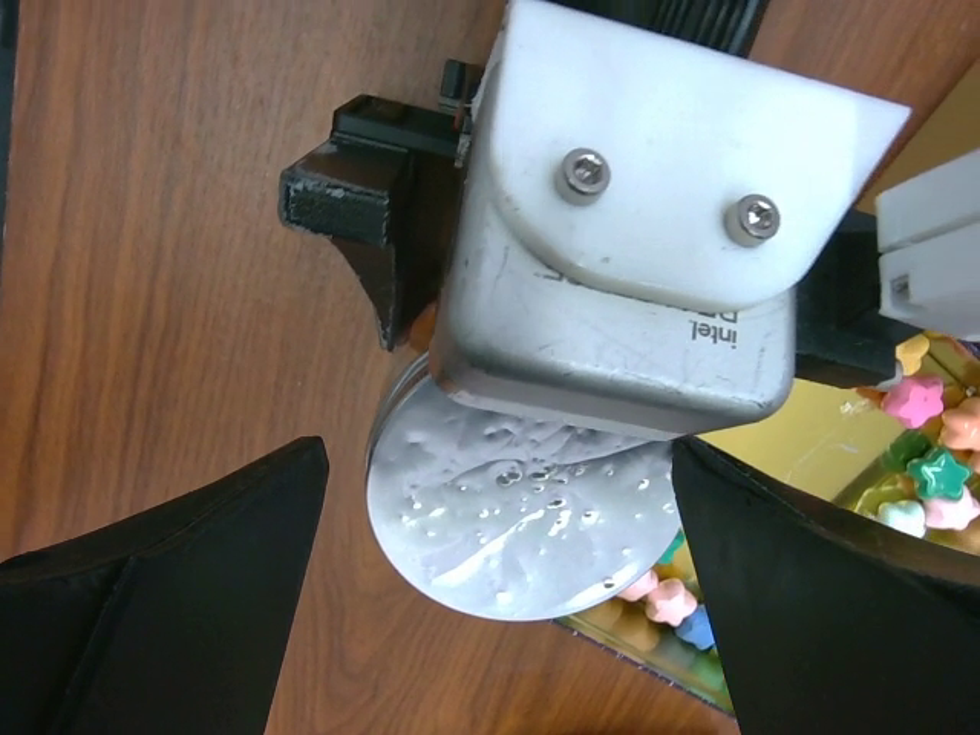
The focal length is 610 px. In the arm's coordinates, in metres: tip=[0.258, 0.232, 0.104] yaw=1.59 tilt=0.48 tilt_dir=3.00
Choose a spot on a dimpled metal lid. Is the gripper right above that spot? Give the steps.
Dimpled metal lid: at (512, 519)
Spot straight below the gripper: (496, 449)
Error right in the picture ≈ 0.004 m
Error up in the picture ≈ -0.020 m
Picture right, in the arm's axes = (cos(yaw), sin(yaw)) = (cos(1.59), sin(1.59)) = (-0.019, 1.000)
Picture up, in the arm's axes = (-sin(yaw), cos(yaw)) = (-1.000, -0.019)
Move = error right · picture right + error up · picture up = 0.004 · (-0.019, 1.000) + (-0.020) · (-1.000, -0.019) = (0.020, 0.004) m
Target = tip + move = (0.258, 0.232) + (0.020, 0.004) = (0.278, 0.236) m
Distance to move = √(0.020² + 0.004²) = 0.02040 m
Lined up (within 0.02 m)? 0.02040 ≥ 0.02, so no
